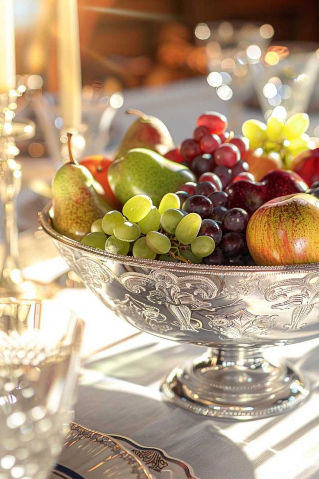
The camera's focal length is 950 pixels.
### How far from the camera would you say the second green pear at pixel x=145, y=176 is (cm)? Reply in plain English.
Estimated at 89 centimetres.

### Which lies at the greater depth: the red apple at pixel x=101, y=176 or the dark purple grape at pixel x=199, y=206? Reply in plain English.
That would be the red apple.

### The green pear at pixel x=75, y=199 and the second green pear at pixel x=145, y=176: distance (cm)? Reply in plain English.
Just about 7 centimetres.

### 50 centimetres: is the green pear at pixel x=75, y=199 farther than that from the camera? Return a boolean.
true

### Find the distance between the green grape bunch at pixel x=152, y=231 and the camera. Answer in cm. Reply in plain English.
Estimated at 79 centimetres.

